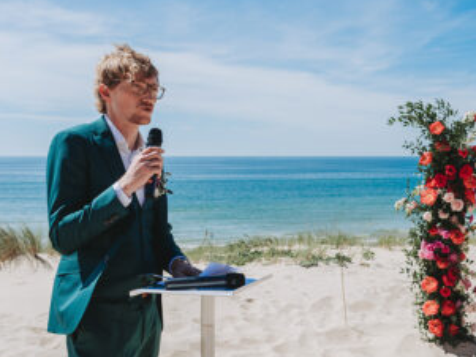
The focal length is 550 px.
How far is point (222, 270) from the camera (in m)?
2.01
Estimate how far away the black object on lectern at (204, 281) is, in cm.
194.0
